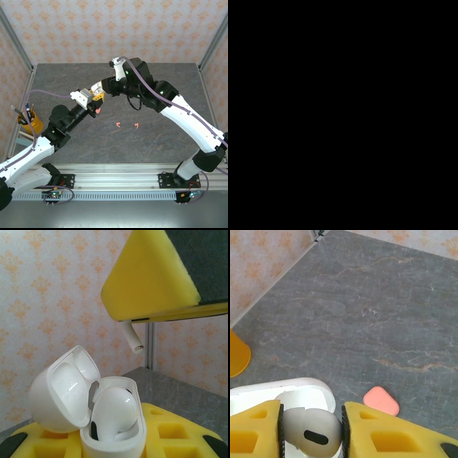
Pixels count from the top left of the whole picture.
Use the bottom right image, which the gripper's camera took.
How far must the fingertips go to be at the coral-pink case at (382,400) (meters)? 0.390 m
